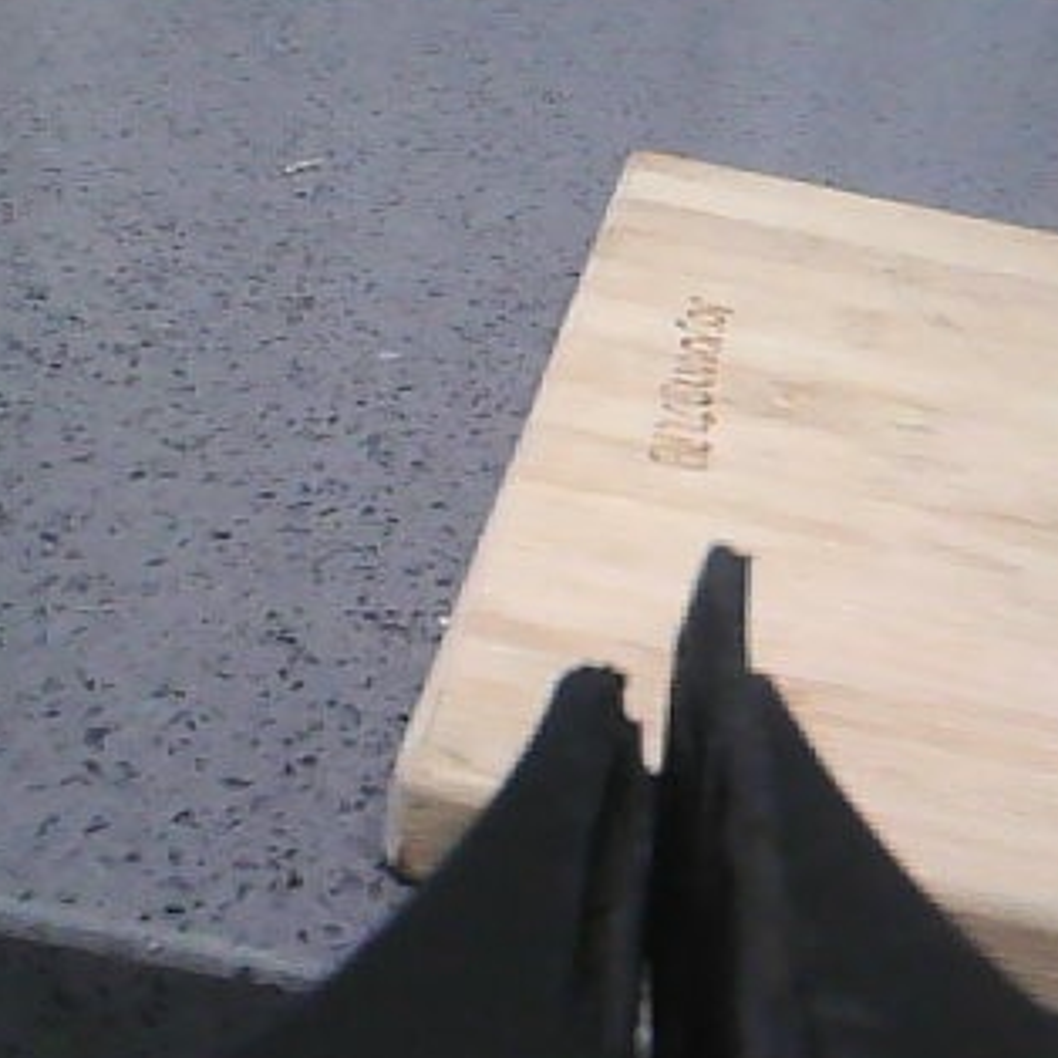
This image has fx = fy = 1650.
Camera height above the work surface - 5.8 in
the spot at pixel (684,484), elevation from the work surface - 0.6 in
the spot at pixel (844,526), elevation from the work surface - 0.6 in
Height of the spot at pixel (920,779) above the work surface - 0.6 in
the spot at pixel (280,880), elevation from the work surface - 0.0 in
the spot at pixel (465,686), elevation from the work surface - 0.7 in
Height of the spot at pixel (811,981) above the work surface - 3.6 in
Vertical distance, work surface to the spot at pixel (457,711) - 0.7 in
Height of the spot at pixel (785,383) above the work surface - 0.6 in
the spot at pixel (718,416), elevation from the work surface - 0.6 in
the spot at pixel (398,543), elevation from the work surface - 0.0 in
